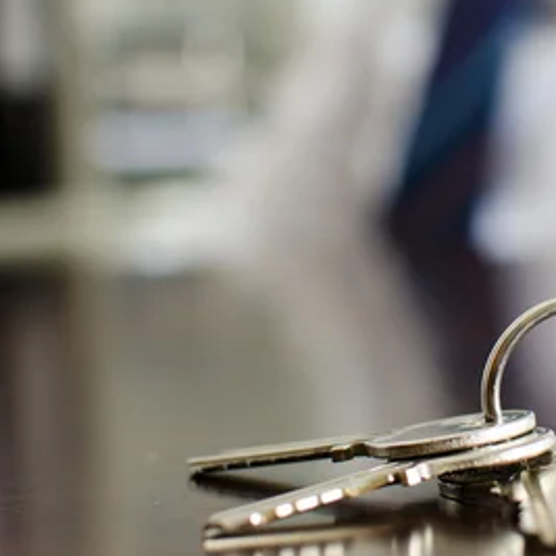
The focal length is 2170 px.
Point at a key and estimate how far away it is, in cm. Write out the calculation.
Position in the image: (380, 482)
Endpoints: (205, 527), (554, 436)
Span in the image = sqrt((554 - 205)^2 + (527 - 436)^2) = 361 px
Physical span ≈ 4.9 cm
Depth = focal length * physical span / span in the image = 2170 * 4.9 / 361 = 29.5 cm
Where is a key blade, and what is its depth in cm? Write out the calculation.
Position in the image: (302, 500)
Endpoints: (205, 529), (407, 467)
Span in the image = sqrt((407 - 205)^2 + (529 - 467)^2) = 211 px
Physical span ≈ 2.8 cm
Depth = focal length * physical span / span in the image = 2170 * 2.8 / 211 = 28.8 cm
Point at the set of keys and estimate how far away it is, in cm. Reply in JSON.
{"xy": [467, 450], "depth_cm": 29.6}
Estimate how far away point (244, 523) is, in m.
0.283
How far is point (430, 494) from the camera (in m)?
0.303
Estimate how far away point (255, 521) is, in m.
0.283
